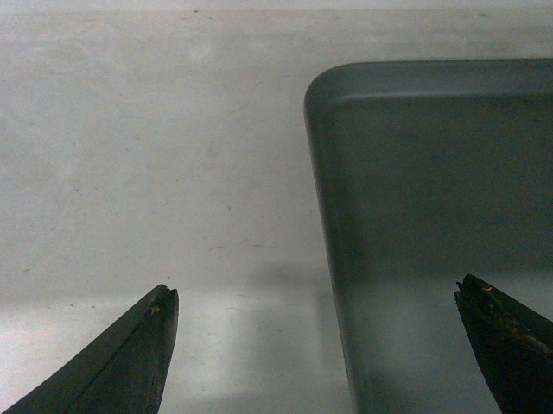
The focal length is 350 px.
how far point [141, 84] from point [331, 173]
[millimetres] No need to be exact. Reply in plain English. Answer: Straight line: 124mm.
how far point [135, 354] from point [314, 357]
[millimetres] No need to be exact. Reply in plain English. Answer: Straight line: 63mm.
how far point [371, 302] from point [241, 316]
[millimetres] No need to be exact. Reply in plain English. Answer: Straight line: 50mm.
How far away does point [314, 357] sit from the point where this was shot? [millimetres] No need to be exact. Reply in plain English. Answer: Looks like 120mm.
